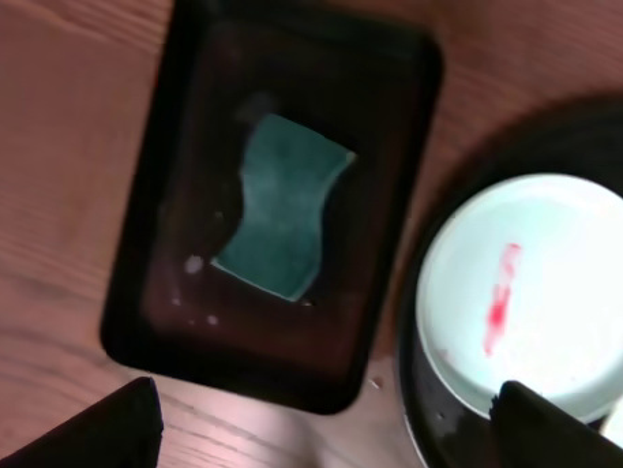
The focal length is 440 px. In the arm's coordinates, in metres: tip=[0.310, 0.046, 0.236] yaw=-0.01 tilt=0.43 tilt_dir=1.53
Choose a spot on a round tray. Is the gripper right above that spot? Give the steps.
Round tray: at (435, 411)
Going straight down, the gripper lands at: (322, 281)
Offset right in the picture ≈ 0.088 m
Offset up in the picture ≈ -0.099 m
Picture right, in the arm's axes = (cos(yaw), sin(yaw)) = (cos(-0.01), sin(-0.01)) = (1.000, -0.010)
Picture up, in the arm's axes = (-sin(yaw), cos(yaw)) = (0.010, 1.000)
Move = offset right · picture right + offset up · picture up = 0.088 · (1.000, -0.010) + (-0.099) · (0.010, 1.000) = (0.087, -0.100) m
Goal = tip + move = (0.310, 0.046) + (0.087, -0.100) = (0.397, -0.054) m
Length of the move = √(0.087² + (-0.100)²) = 0.133 m
Lined up (within 0.02 m)? 0.133 ≥ 0.02, so no
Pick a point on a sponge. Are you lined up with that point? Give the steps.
Sponge: at (284, 205)
Going straight down, the gripper lands at: (322, 281)
Offset right in the picture ≈ -0.028 m
Offset up in the picture ≈ 0.056 m
Picture right, in the arm's axes = (cos(yaw), sin(yaw)) = (cos(-0.01), sin(-0.01)) = (1.000, -0.010)
Picture up, in the arm's axes = (-sin(yaw), cos(yaw)) = (0.010, 1.000)
Move = offset right · picture right + offset up · picture up = -0.028 · (1.000, -0.010) + 0.056 · (0.010, 1.000) = (-0.027, 0.056) m
Goal = tip + move = (0.310, 0.046) + (-0.027, 0.056) = (0.283, 0.102) m
Length of the move = √((-0.027)² + 0.056²) = 0.062 m
Lined up (within 0.02 m)? 0.062 ≥ 0.02, so no
